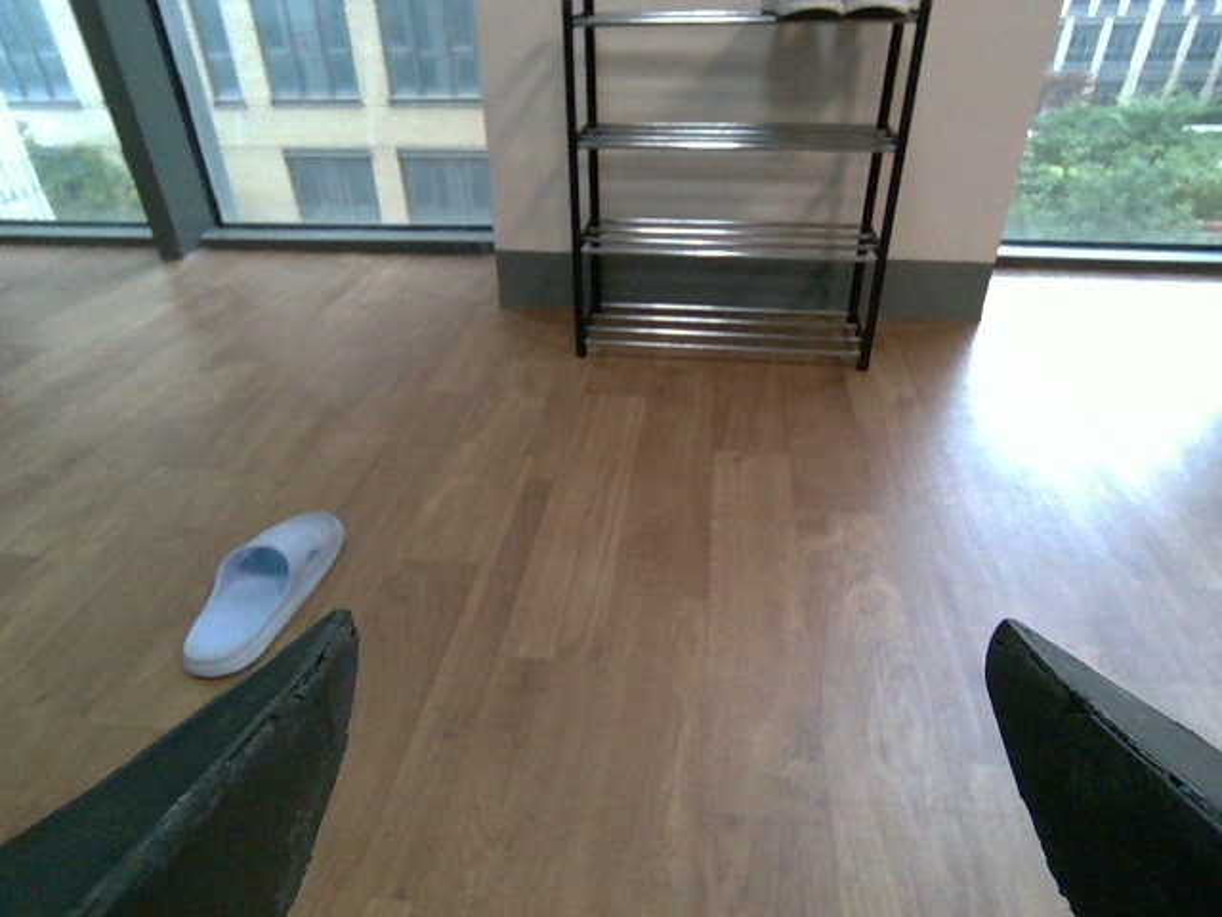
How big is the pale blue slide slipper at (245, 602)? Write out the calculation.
Real span ≈ 23.5 cm
Opposite edges: (189, 673), (318, 512)
Span in the image = √((318 − 189)² + (673 − 512)²) = 206 px
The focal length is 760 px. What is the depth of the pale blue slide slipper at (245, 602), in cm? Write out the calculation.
Distance = focal length × real span / span in the image = 760 × 23.5 / 206 = 86.7 cm
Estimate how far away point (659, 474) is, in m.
1.067
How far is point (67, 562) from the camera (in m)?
0.905
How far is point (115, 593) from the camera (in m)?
0.863
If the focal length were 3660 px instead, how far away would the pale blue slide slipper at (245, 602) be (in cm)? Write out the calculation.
Distance = focal length × real span / span in the image = 3660 × 23.5 / 206 = 417.5 cm
